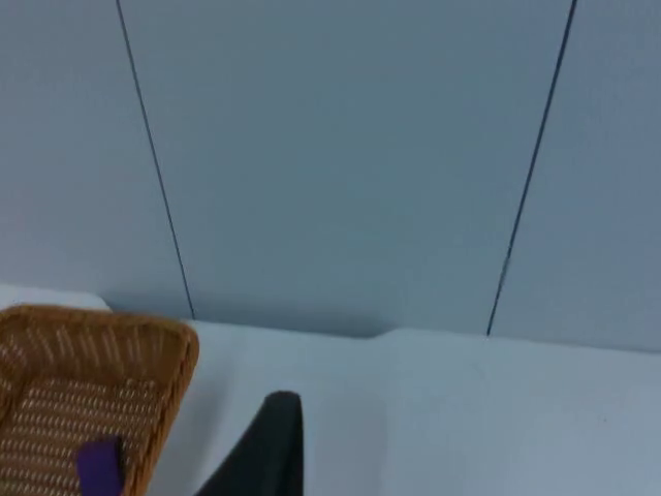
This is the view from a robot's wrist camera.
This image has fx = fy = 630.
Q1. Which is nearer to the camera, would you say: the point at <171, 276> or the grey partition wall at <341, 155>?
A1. grey partition wall at <341, 155>

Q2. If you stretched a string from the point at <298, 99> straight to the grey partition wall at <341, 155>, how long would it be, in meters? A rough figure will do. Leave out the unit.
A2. 0.07

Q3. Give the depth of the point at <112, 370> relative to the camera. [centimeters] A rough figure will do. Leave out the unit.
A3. 69

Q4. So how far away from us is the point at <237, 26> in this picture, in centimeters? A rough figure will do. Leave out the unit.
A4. 56

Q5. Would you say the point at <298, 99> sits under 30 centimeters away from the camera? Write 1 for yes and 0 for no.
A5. 0

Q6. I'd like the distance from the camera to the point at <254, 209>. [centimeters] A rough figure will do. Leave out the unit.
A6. 71

